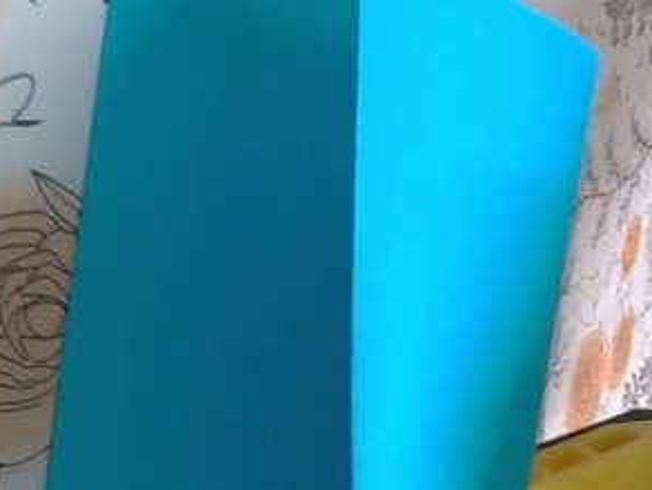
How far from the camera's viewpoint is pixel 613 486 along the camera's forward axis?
0.566 feet

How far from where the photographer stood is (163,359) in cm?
10.5

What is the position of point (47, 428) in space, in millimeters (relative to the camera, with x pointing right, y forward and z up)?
(-30, 92, -20)

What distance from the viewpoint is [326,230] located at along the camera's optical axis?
5.05 inches

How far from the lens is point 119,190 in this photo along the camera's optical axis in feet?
0.316

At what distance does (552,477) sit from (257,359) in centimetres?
8.2

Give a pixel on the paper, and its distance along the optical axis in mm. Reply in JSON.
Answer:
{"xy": [285, 252], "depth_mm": 122}

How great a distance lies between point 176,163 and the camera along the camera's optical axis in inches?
4.07

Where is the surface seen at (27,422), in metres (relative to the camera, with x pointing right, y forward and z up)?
(-0.031, 0.089, -0.018)

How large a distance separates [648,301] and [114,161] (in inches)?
11.11

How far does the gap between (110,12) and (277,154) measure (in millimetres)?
32

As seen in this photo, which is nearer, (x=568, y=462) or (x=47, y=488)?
(x=47, y=488)

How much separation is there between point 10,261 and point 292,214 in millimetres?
46

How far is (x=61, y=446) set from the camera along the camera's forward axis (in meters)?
0.093

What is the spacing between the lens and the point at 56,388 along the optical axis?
92 mm

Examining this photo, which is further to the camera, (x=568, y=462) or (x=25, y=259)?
(x=568, y=462)

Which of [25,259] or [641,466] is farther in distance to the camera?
[641,466]

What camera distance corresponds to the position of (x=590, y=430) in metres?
0.191
